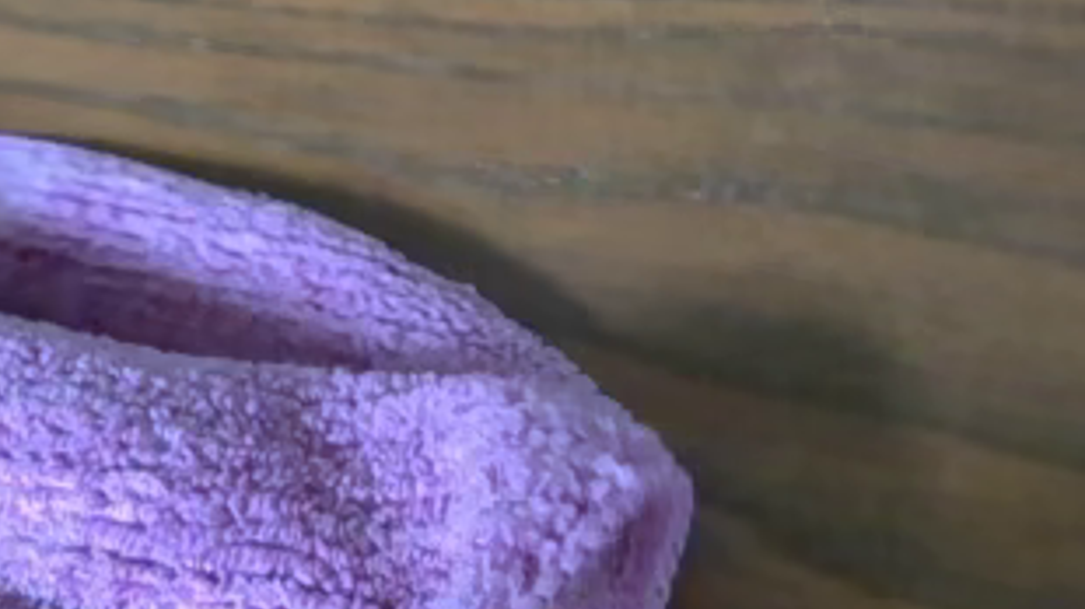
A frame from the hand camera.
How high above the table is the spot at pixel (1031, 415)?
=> 0.0 centimetres
